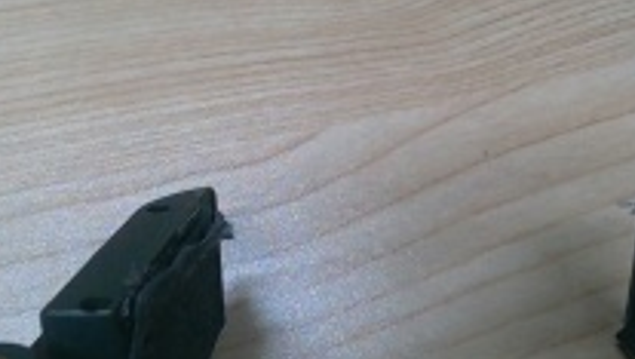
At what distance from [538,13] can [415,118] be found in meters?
0.039

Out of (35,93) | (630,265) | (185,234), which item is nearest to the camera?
(185,234)

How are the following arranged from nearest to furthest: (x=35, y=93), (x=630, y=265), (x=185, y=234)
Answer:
(x=185, y=234)
(x=630, y=265)
(x=35, y=93)

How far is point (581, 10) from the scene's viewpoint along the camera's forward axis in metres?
0.140

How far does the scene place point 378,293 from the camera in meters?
0.109

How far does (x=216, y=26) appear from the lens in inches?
5.57

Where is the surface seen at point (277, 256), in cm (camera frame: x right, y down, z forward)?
(-0.7, 1.3, 11.4)

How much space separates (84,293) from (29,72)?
85 millimetres

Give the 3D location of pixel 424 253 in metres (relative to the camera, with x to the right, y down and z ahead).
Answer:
(0.018, 0.013, 0.113)

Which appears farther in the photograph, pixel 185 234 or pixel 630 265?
pixel 630 265

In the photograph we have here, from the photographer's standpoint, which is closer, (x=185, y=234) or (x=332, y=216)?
(x=185, y=234)

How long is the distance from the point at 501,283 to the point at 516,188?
0.74 inches

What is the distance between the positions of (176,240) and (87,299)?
0.015 meters

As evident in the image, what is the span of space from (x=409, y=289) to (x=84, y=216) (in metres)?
0.058

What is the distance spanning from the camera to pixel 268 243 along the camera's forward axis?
0.378 ft

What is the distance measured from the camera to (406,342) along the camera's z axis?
0.344ft

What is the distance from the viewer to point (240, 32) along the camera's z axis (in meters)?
0.140

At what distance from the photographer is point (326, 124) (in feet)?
0.418

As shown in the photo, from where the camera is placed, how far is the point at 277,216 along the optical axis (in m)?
0.118

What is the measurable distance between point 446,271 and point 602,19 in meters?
0.068

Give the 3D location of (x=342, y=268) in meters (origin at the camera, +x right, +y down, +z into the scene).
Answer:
(0.004, 0.015, 0.112)

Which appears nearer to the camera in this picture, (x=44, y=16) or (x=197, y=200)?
(x=197, y=200)

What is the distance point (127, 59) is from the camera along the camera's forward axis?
138 millimetres
